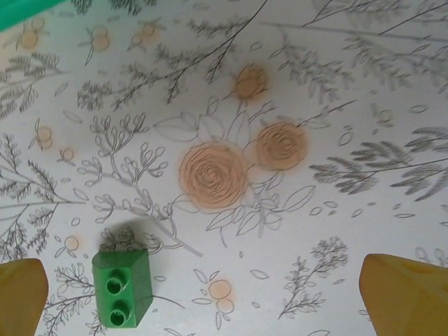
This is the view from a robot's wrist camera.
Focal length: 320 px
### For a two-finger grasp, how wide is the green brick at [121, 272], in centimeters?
3.2cm

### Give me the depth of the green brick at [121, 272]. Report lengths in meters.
0.159m

